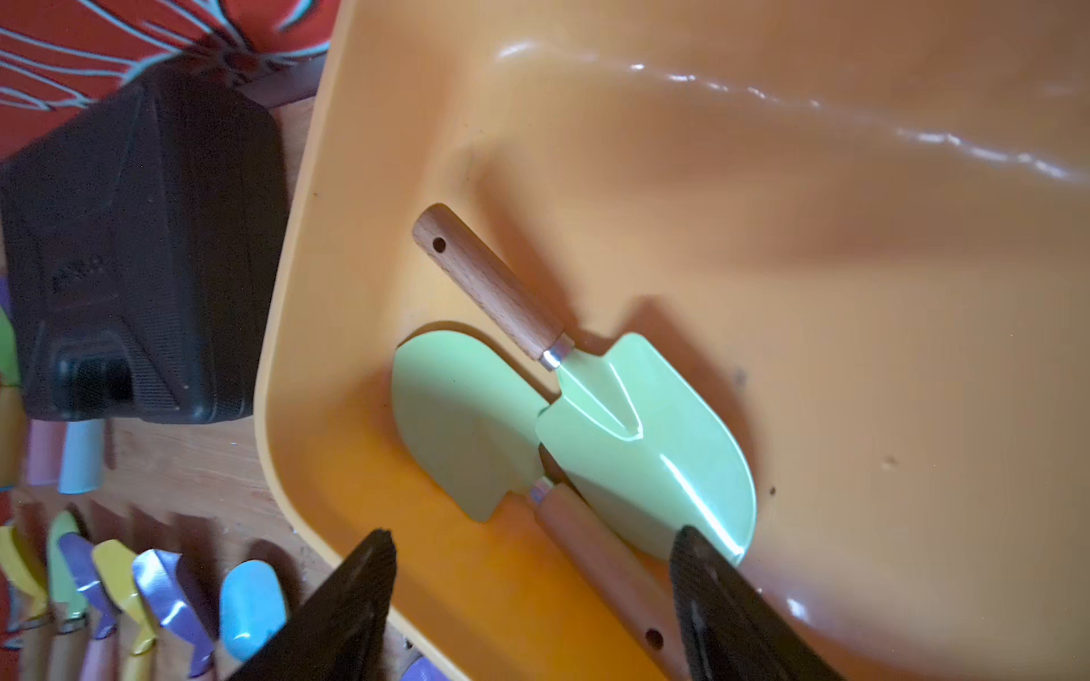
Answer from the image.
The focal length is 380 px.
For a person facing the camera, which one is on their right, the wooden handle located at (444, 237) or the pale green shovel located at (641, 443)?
the wooden handle
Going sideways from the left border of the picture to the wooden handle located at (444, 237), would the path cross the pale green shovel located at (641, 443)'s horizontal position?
no
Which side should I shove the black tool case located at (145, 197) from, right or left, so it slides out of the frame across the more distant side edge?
left
